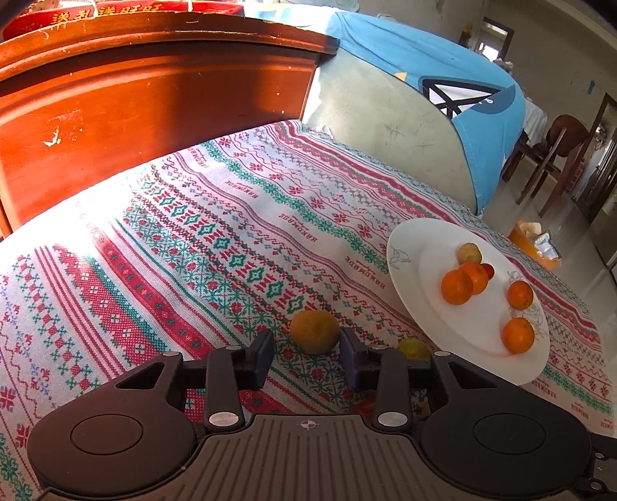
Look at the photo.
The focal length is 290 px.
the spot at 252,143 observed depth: 332mm
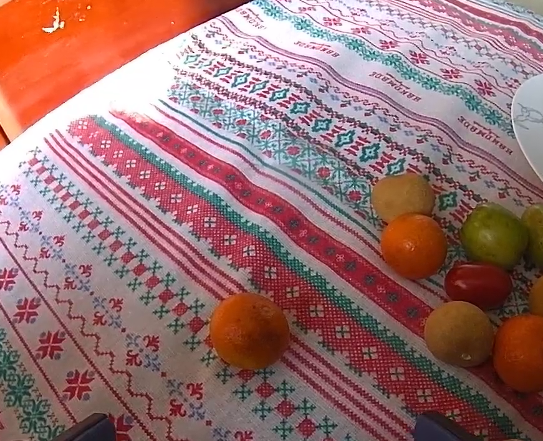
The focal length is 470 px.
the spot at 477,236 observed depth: 193mm
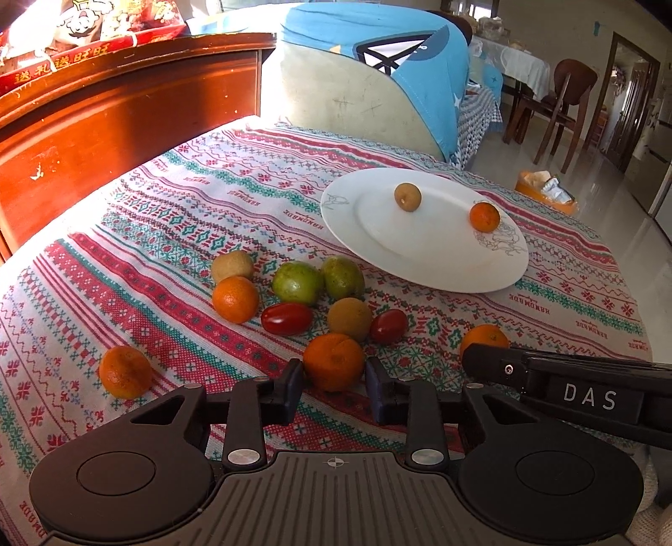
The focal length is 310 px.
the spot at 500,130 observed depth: 1530mm
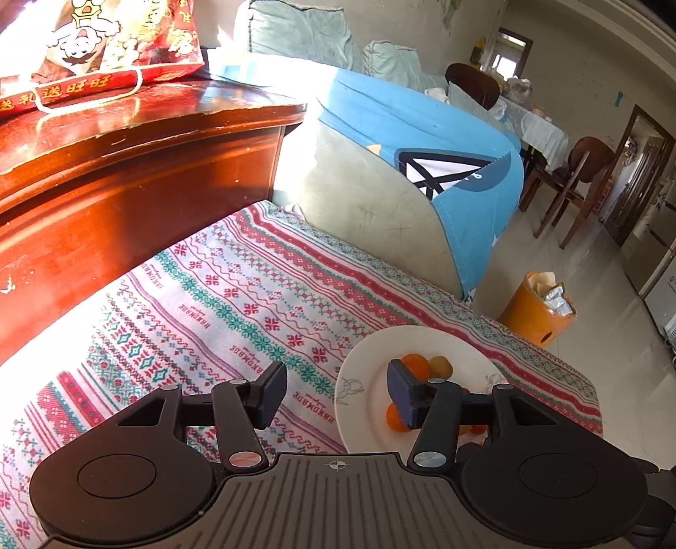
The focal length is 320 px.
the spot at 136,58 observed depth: 262mm
